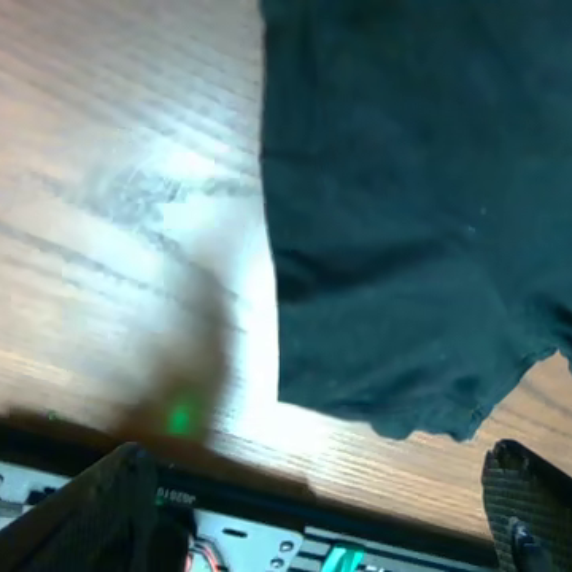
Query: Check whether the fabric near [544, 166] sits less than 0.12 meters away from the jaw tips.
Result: Nope
